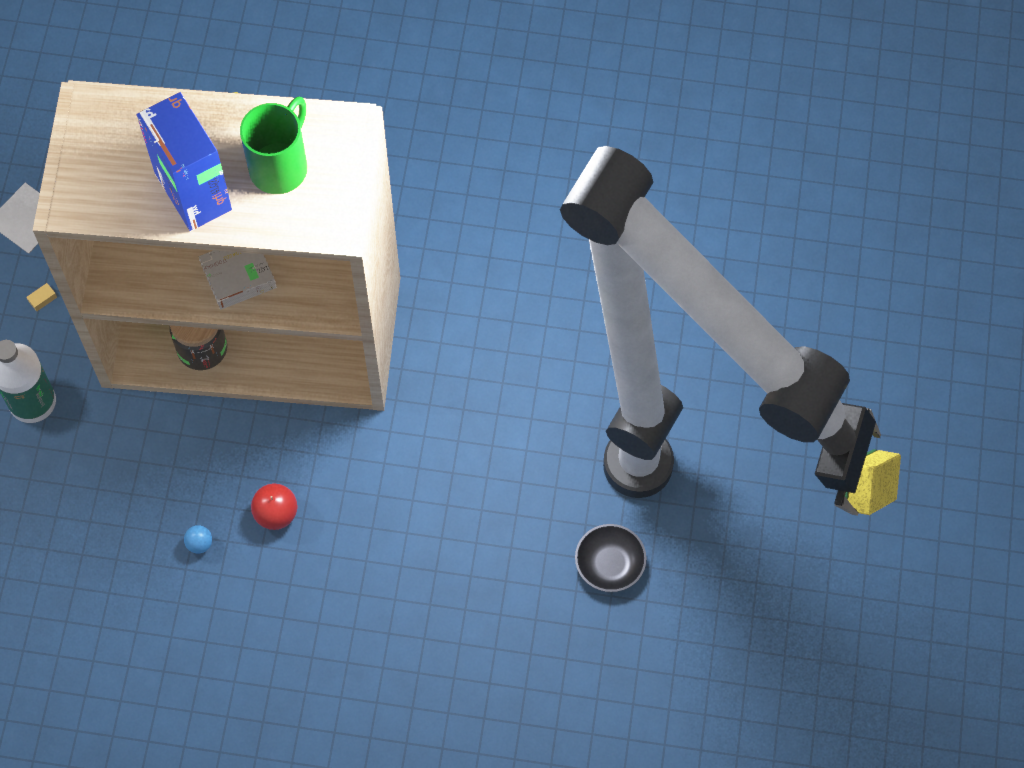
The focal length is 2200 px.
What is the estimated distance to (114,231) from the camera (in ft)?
9.094

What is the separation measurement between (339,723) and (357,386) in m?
0.500

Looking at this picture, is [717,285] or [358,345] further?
[358,345]

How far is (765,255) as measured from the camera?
130.77 inches

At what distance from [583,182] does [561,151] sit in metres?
0.916

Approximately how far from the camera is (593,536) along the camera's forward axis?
3.129 metres

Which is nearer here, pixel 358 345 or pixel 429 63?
pixel 358 345

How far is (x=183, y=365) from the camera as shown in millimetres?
3233

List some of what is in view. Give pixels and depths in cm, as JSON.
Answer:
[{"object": "bottle", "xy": [24, 383], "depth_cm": 309.7}, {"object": "block", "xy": [41, 297], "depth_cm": 327.8}]

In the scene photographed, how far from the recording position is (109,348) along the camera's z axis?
319.2 cm

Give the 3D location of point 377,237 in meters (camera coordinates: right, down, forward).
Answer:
(-0.179, -0.195, 2.923)

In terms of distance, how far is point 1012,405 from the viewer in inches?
126.95

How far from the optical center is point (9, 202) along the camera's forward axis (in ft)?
11.008

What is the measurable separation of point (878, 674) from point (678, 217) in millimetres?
761

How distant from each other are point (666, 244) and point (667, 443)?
2.339 ft

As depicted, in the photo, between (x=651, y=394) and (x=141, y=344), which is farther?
(x=141, y=344)

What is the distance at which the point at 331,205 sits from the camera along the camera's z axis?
2.786 m

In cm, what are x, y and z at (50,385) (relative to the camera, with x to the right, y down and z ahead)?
(-67.0, 0.2, 319.4)
